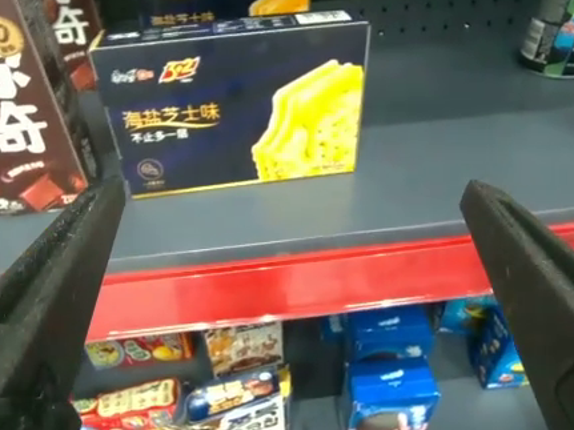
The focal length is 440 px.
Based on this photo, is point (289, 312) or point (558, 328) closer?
point (558, 328)

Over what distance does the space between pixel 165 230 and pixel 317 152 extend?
0.369ft

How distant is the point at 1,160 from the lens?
0.781 feet

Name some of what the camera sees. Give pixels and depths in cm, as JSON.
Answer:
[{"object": "navy cracker box", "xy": [232, 105], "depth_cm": 26.1}]

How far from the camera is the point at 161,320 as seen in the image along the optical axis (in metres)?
0.251

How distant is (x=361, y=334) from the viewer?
0.538 m

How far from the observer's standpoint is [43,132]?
0.771ft

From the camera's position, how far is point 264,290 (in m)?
0.256

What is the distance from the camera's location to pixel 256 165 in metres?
0.292

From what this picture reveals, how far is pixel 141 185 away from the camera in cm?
28.4

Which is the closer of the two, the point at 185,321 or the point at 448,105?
the point at 185,321

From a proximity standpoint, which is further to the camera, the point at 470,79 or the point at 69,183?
the point at 470,79

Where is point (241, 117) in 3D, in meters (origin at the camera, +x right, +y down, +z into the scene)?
(-0.028, -0.060, 0.267)

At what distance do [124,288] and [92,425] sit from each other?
13.29 inches

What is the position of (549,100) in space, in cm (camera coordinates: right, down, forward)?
(23.2, -10.2, 39.9)

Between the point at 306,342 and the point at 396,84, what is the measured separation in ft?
1.294

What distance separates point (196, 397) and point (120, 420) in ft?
0.362

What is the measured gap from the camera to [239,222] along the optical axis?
270mm
